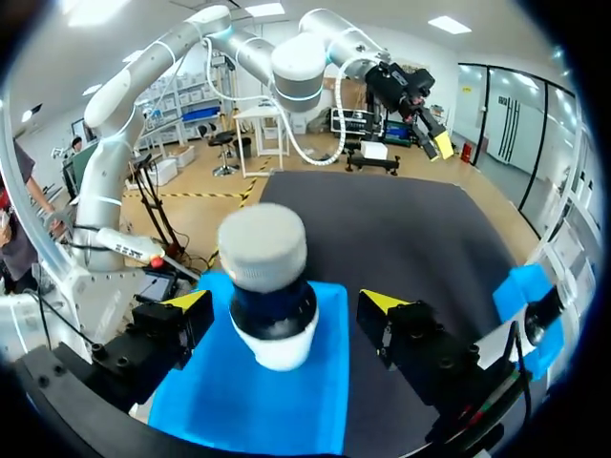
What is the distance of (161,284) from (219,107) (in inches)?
142.80

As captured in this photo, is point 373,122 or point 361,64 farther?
point 373,122

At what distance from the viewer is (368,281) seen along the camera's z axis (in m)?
0.297

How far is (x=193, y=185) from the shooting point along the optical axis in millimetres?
2084

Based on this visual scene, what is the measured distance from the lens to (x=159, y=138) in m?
2.891

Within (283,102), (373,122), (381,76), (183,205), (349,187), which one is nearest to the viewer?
(381,76)

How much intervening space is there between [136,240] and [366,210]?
50.1 centimetres

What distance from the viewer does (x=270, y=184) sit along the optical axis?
0.529m

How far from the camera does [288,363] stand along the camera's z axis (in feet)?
0.523

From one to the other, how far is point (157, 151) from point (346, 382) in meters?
4.534

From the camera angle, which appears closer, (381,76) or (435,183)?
(381,76)

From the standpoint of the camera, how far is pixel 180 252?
1284mm

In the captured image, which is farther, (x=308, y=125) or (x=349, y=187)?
(x=308, y=125)

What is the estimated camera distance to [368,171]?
2.267m

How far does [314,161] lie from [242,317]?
0.381 metres

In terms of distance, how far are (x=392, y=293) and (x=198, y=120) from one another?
13.787 ft

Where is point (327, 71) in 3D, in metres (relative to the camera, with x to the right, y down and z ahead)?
(0.629, -2.900, 2.993)

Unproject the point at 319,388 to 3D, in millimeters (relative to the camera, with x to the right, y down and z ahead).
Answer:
(27, 183, 167)

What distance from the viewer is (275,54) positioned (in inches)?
10.16

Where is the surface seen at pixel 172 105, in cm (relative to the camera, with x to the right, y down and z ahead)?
(-251.8, -243.8, 306.2)

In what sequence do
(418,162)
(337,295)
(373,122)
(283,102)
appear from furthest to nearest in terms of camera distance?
(418,162), (373,122), (283,102), (337,295)

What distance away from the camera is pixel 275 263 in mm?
84

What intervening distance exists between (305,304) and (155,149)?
15.688 ft
